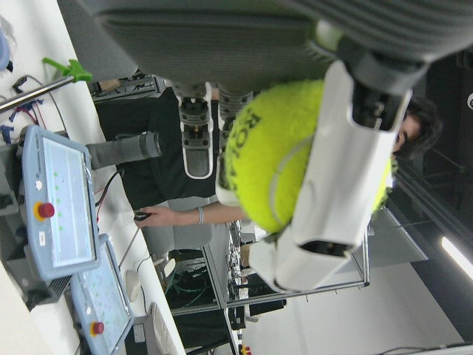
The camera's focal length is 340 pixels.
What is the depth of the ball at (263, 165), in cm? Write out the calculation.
Real size ≈ 4.3 cm
Edges: (251, 219), (283, 84)
Apparent size = sqrt((283 - 251)^2 + (219 - 84)^2) = 139 px
Depth = focal length * real size / apparent size = 340 * 4.3 / 139 = 10.5 cm
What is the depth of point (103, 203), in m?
0.971
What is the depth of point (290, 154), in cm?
9.5
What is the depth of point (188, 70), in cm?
9.3
